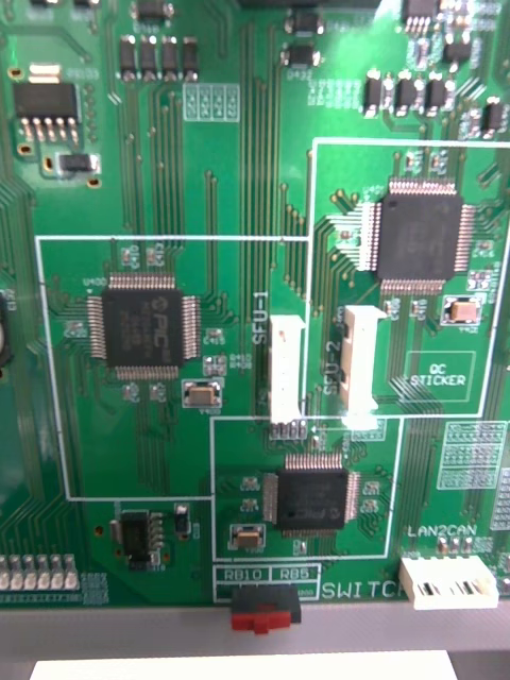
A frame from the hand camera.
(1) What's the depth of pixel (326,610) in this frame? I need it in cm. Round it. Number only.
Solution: 7
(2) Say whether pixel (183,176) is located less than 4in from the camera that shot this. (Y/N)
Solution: Y
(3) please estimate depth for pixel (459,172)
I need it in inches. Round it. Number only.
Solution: 2
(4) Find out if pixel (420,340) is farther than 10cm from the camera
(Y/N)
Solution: N
